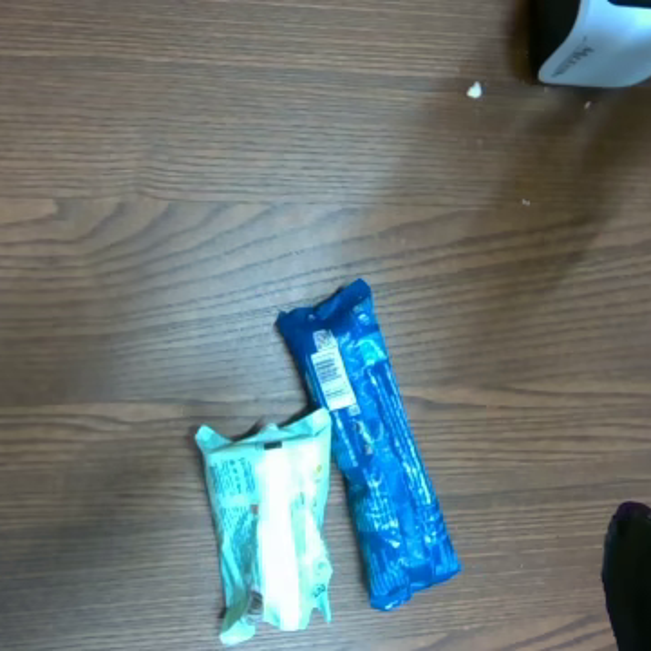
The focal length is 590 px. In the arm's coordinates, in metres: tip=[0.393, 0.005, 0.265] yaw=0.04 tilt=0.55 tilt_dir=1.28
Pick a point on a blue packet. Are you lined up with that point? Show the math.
Blue packet: pixel (333, 337)
Where the gripper would land: (196, 409)
Gap right in the picture ≈ 0.079 m
Gap up in the picture ≈ 0.045 m
Picture right, in the arm's axes = (cos(yaw), sin(yaw)) = (cos(0.04), sin(0.04)) = (0.999, 0.040)
Picture up, in the arm's axes = (-sin(yaw), cos(yaw)) = (-0.040, 0.999)
Move = gap right · picture right + gap up · picture up = 0.079 · (0.999, 0.040) + 0.045 · (-0.040, 0.999) = (0.077, 0.048) m
Target = tip + move = (0.393, 0.005) + (0.077, 0.048) = (0.470, 0.053) m
Distance to move = √(0.077² + 0.048²) = 0.091 m
Lined up (within 0.02 m)? 0.091 ≥ 0.02, so no
